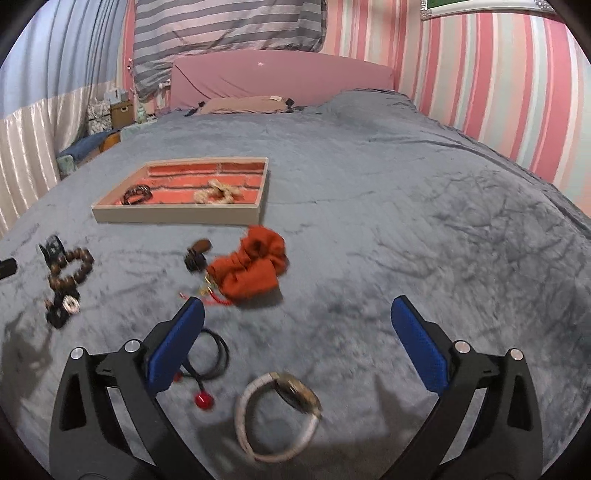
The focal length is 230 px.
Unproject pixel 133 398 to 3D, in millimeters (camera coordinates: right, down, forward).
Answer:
(-45, 45, 38)

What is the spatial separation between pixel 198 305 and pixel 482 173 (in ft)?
1.968

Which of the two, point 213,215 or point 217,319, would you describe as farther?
point 213,215

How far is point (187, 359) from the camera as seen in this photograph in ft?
0.555

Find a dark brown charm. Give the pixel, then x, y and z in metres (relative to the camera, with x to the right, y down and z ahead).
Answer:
(197, 253), at (-0.119, 0.022, 0.261)

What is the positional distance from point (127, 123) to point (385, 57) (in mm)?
2581

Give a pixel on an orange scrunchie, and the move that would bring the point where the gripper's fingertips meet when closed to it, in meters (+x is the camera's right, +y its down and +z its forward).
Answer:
[255, 267], offset (-0.040, -0.005, 0.093)

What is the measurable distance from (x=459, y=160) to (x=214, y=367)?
656mm

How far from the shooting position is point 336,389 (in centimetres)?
16.4

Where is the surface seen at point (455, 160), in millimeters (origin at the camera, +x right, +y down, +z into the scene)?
(418, -195, 467)

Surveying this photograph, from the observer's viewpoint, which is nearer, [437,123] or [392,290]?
[392,290]

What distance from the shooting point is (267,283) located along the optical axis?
0.702ft

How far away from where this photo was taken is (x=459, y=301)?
0.780 ft

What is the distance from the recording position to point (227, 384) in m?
0.158

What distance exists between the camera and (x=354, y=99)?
1.375 m

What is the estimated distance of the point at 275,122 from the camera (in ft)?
3.602

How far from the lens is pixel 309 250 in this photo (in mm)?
303

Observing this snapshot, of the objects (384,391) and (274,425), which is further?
(384,391)

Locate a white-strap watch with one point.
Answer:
[277,417]

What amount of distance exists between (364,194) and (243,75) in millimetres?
1752
